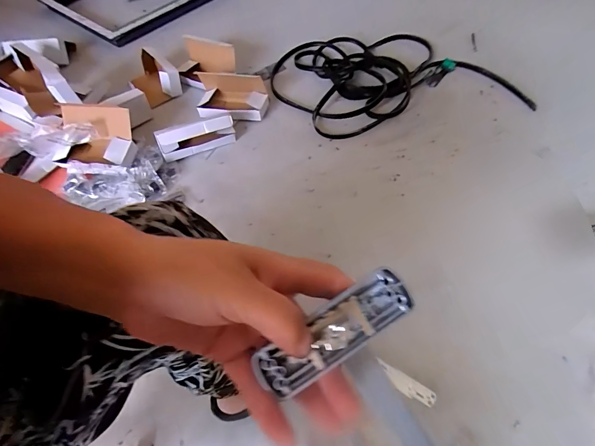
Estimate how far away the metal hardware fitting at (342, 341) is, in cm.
20.1
